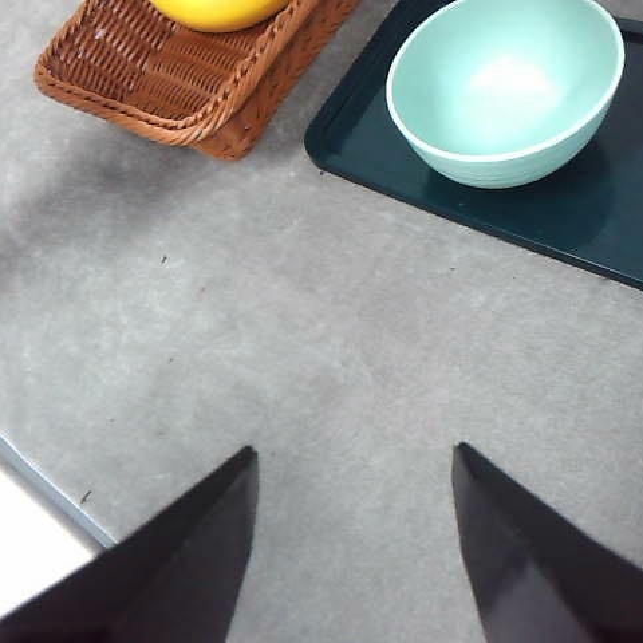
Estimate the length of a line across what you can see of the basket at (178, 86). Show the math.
True size ≈ 19.2 cm
Edge pixels: (35, 79), (296, 79)
Size in pixels = 296 - 35 = 261 px
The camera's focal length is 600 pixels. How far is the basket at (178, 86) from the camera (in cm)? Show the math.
Distance = focal length · true size / size in pixels = 600 · 19.2 / 261 = 44.1 cm
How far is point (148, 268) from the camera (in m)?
0.412
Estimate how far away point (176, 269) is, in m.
0.403
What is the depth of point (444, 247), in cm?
35.0
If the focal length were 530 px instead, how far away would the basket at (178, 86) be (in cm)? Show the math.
Distance = focal length · true size / size in pixels = 530 · 19.2 / 261 = 39.0 cm
